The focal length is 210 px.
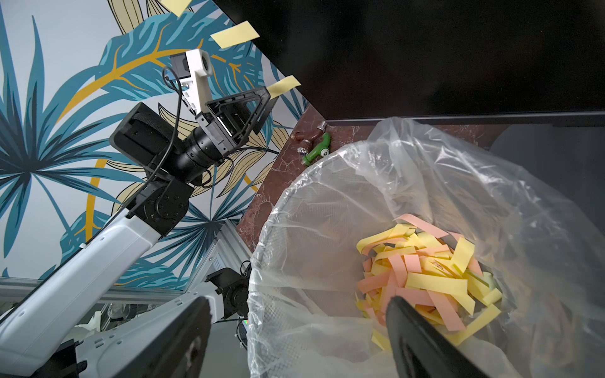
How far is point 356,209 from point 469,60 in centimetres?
17.7

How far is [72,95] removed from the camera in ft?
1.375

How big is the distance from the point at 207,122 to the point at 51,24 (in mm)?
369

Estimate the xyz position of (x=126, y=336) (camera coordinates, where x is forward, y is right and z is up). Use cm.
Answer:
(30.7, -24.7, -20.4)

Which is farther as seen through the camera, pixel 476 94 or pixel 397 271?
pixel 397 271

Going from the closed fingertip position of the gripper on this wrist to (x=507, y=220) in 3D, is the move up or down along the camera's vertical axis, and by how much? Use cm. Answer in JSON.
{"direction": "up", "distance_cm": 3.1}

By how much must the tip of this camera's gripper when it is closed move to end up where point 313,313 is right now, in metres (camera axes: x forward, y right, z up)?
(0.143, 0.017, -0.083)

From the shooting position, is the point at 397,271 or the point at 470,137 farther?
the point at 470,137

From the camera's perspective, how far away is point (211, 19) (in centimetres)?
51.4

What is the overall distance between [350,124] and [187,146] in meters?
0.259

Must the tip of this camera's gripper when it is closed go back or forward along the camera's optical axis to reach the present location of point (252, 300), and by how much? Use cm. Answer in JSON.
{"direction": "forward", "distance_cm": 11.4}

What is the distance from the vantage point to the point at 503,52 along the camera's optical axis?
15.9 cm

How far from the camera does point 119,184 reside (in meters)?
0.521

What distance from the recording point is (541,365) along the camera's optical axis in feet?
0.391

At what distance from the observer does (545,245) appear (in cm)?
11.0

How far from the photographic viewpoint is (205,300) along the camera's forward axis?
92 millimetres

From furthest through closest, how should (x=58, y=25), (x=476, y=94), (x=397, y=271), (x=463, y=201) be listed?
(x=58, y=25) → (x=397, y=271) → (x=476, y=94) → (x=463, y=201)

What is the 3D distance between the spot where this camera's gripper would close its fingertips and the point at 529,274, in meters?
0.133

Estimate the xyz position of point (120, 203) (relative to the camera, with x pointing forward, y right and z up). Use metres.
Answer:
(0.538, -0.448, -0.043)

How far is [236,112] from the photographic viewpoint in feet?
1.002

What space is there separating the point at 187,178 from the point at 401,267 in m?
0.362

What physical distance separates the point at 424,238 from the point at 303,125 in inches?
18.77

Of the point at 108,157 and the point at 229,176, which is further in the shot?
the point at 229,176

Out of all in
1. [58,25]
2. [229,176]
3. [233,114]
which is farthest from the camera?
[229,176]

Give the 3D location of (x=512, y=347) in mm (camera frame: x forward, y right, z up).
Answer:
(187, 189, -133)

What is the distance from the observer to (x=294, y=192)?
9.13 inches

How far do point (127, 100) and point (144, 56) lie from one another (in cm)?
9.7
